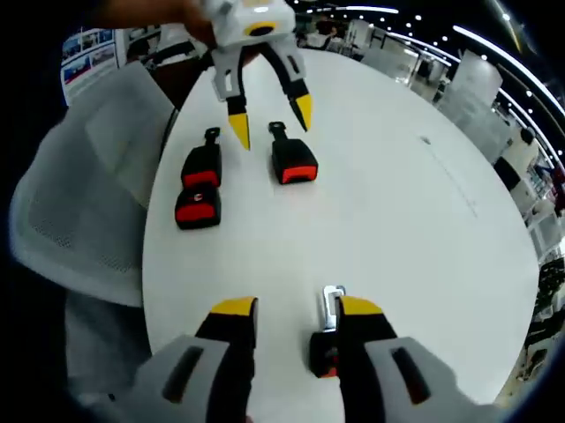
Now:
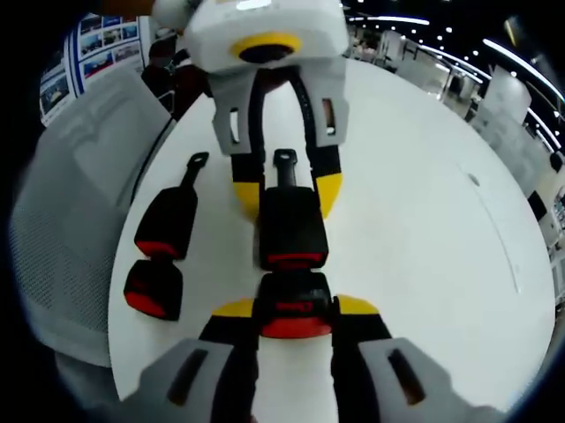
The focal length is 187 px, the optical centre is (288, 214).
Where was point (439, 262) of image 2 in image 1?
[395, 182]
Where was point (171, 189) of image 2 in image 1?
[200, 147]
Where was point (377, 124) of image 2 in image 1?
[341, 102]
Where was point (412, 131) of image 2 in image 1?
[371, 106]
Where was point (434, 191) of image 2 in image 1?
[388, 143]
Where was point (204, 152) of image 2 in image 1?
[216, 127]
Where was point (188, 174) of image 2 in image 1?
[208, 141]
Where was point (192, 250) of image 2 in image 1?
[224, 182]
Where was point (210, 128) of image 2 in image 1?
[212, 111]
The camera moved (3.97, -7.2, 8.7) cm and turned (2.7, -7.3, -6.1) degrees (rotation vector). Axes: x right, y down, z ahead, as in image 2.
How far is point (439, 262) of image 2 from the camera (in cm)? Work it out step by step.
Same point in image 1: (395, 182)
Lens distortion: too large to triangulate
Depth ≈ 15.1 cm
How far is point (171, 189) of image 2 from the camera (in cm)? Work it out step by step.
Same point in image 1: (200, 147)
Lens distortion: too large to triangulate
Depth ≈ 16.7 cm
